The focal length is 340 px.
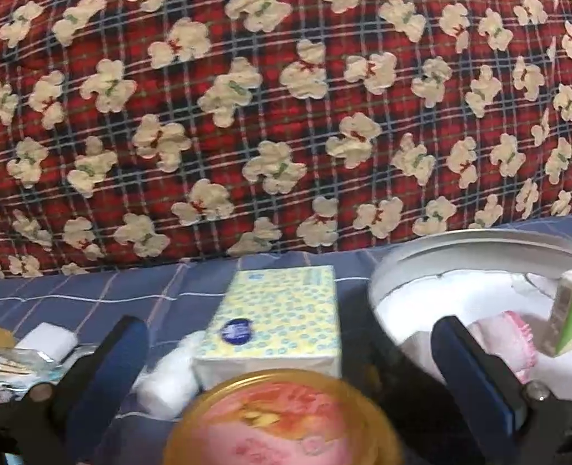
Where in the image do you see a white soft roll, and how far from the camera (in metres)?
(168, 379), 0.213 metres

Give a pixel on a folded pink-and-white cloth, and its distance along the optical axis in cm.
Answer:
(513,342), 17.5 cm

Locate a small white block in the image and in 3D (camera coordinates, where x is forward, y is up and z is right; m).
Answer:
(49, 340), at (0.245, -0.100, -0.217)

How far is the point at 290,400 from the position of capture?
159mm

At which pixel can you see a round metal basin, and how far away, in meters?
[482, 245], 0.332 meters

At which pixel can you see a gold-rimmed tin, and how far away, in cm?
(282, 448), 13.1 cm

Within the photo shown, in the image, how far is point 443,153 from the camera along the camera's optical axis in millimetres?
462

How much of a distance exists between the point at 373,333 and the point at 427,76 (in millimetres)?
378

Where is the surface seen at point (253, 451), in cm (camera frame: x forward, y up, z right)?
(13.0, -9.9, -1.5)

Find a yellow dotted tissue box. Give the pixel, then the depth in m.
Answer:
[277,320], 0.231 m

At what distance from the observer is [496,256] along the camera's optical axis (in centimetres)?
33.0

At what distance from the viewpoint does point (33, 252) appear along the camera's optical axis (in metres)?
0.442

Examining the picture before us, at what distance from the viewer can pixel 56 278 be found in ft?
1.434

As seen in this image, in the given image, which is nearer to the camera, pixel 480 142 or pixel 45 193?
pixel 45 193

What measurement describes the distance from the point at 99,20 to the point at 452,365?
0.480 meters

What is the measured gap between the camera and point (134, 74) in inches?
13.92

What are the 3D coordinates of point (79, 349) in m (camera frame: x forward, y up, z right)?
(0.258, -0.108, -0.190)

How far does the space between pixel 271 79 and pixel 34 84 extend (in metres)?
0.329

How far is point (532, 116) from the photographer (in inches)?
17.45

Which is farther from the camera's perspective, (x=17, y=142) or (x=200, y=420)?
(x=17, y=142)

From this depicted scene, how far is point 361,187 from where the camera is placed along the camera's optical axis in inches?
18.08

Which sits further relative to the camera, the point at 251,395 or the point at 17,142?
the point at 17,142

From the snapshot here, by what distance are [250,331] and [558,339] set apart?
242 mm
